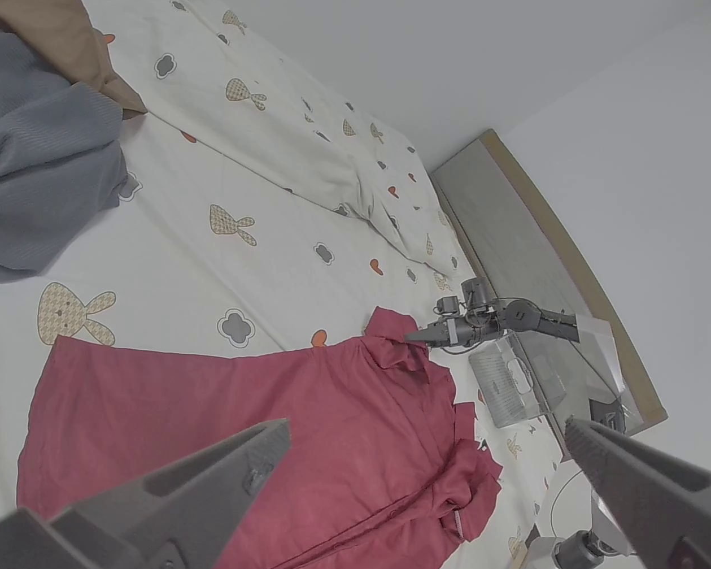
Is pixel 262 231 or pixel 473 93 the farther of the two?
pixel 473 93

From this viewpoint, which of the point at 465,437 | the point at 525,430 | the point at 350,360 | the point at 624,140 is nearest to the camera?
the point at 350,360

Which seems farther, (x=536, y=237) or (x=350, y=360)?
(x=536, y=237)

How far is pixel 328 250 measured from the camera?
22.27 inches

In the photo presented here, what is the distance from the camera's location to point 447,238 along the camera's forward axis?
0.911 meters

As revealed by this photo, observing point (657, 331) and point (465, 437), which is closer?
point (465, 437)

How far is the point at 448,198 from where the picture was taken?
1.386m

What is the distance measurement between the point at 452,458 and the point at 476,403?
0.249 meters

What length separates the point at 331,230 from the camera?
60.5cm

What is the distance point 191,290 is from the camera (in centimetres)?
33.6

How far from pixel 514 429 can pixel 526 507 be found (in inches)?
8.79

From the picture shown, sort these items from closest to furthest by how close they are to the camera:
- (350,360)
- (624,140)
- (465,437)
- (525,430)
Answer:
1. (350,360)
2. (465,437)
3. (525,430)
4. (624,140)

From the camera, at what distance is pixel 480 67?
940mm

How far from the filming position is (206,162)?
0.450 m

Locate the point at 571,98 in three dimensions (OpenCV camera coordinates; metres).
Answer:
(1.066, -0.984, 1.080)

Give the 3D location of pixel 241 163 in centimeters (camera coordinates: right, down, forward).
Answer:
(-21.2, -21.5, 50.6)

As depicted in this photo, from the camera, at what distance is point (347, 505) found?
30.5cm

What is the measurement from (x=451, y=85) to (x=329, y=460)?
50.72 inches

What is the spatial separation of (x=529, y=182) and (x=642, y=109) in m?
0.725

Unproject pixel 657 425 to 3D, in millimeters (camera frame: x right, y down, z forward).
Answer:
(1057, 538, 640)

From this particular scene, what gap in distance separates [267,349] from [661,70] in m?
2.000

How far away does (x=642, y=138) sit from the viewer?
2.742 feet

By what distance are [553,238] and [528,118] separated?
734 mm
